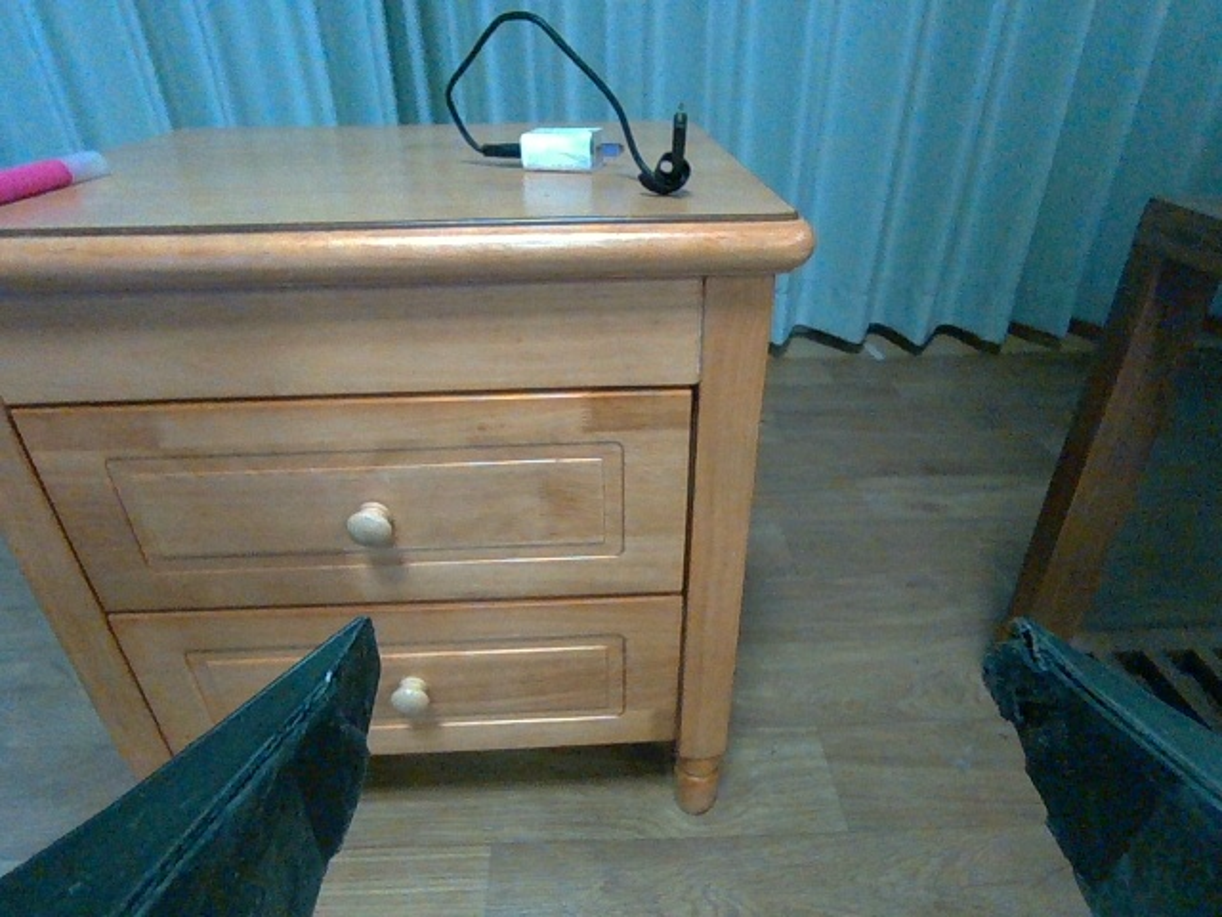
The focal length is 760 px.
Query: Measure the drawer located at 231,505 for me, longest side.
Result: 37.1 centimetres
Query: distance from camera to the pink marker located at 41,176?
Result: 43.7 centimetres
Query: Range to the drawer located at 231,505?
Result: 44.5 centimetres
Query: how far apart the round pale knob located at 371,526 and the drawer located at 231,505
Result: 8.8 centimetres
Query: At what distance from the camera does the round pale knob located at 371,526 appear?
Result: 43.3 centimetres
